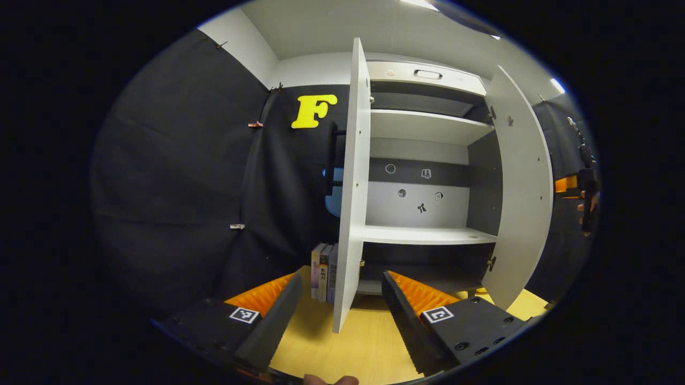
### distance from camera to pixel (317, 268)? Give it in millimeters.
538

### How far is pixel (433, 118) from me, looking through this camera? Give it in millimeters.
480

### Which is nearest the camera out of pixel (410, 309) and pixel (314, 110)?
pixel (410, 309)

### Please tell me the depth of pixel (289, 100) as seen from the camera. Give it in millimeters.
1034

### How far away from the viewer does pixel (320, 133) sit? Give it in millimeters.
976

